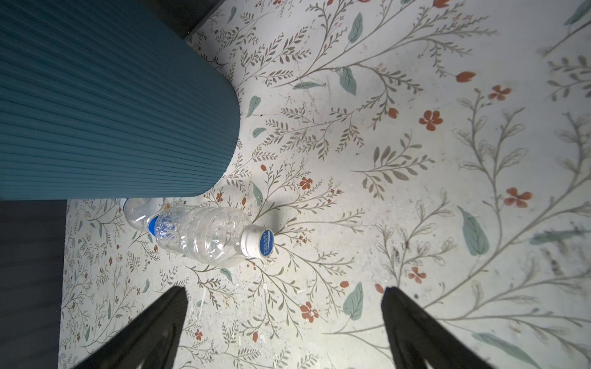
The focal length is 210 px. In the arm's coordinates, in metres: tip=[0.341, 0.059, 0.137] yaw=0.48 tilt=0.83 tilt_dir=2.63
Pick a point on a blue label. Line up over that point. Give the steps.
Blue label: pixel (265, 245)
Where the gripper would land: (349, 259)
Offset right in the image ≈ -0.076 m
Offset up in the image ≈ 0.012 m
Image right, in the arm's axes = (cos(yaw), sin(yaw)) = (cos(0.48), sin(0.48)) = (0.887, 0.462)
Image up, in the arm's axes = (-sin(yaw), cos(yaw)) = (-0.462, 0.887)
Move = offset right × image right + offset up × image up = -0.076 × (0.887, 0.462) + 0.012 × (-0.462, 0.887) = (-0.073, -0.024) m
New position = tip + move = (0.341, 0.059) + (-0.073, -0.024) = (0.268, 0.035) m
Distance to move = √((-0.073)² + (-0.024)²) = 0.077 m
Lined up before the move (within 0.02 m)? 0.077 ≥ 0.02, so no
